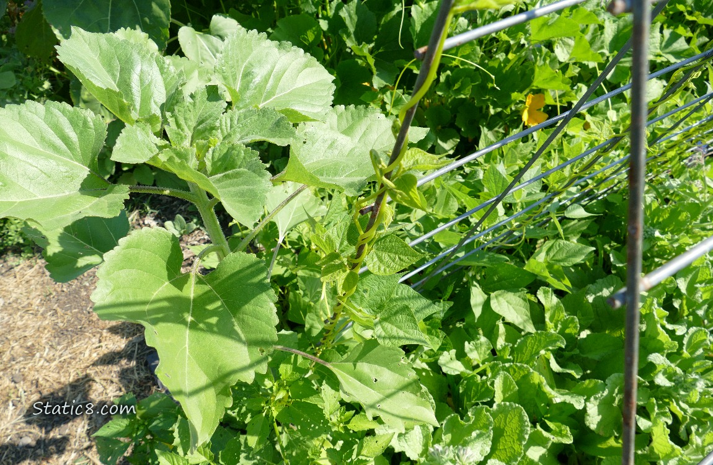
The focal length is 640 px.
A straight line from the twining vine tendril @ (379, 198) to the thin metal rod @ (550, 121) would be 39cm long.
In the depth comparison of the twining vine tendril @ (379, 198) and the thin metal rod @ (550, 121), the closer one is the twining vine tendril.
